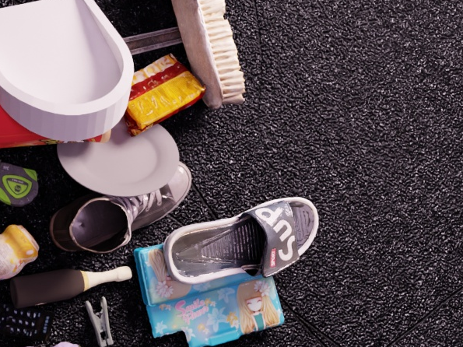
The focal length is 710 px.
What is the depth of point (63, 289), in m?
1.046
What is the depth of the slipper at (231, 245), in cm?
109.8
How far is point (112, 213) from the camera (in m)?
1.001
